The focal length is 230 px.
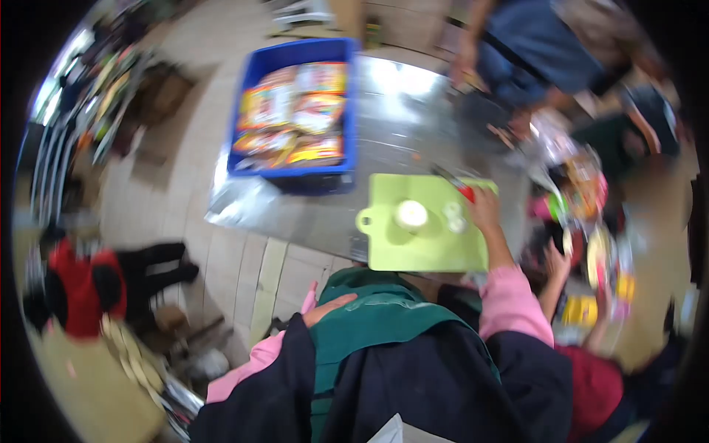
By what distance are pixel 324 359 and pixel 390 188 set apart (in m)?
0.425

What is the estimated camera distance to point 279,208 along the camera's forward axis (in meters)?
0.572

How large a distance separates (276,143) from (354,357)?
1.514 ft

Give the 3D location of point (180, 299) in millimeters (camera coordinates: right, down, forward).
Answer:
(-1395, 537, 1306)

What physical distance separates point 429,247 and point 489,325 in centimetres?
25.0

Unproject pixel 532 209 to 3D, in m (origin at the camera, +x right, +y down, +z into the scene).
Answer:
(0.576, -0.072, 0.591)

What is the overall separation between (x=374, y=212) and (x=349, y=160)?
150mm

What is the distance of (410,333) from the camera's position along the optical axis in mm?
212

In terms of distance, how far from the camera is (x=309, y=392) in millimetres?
169

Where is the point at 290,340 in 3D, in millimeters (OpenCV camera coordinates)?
(-86, 139, 255)

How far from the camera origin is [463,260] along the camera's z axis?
0.523 metres

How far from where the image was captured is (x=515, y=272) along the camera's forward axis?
34.7cm

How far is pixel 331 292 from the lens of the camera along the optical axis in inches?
25.70

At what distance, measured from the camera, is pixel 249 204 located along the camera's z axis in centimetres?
56.7

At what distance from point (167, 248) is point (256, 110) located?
160.9 cm

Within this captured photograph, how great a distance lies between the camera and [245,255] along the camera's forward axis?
130.4 cm

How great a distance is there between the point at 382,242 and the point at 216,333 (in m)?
1.582

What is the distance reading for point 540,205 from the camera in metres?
0.588
